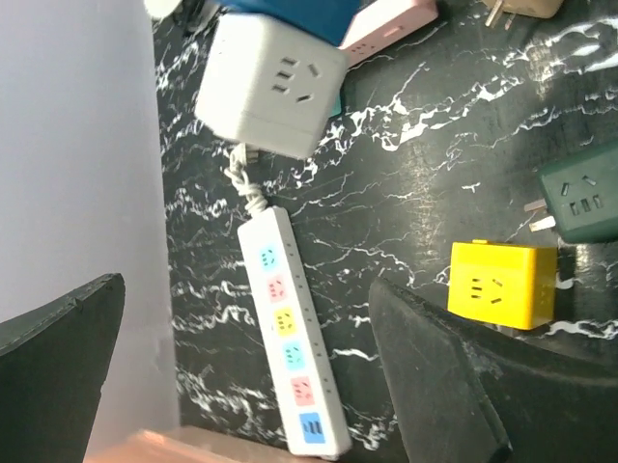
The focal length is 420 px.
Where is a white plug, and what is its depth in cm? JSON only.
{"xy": [274, 71], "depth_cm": 19.3}
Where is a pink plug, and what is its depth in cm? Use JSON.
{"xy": [390, 23], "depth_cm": 39.4}
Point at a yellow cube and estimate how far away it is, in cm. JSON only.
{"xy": [501, 274], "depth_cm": 30.2}
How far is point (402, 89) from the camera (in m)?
0.430
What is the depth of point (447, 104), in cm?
39.3
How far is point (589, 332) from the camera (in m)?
0.310
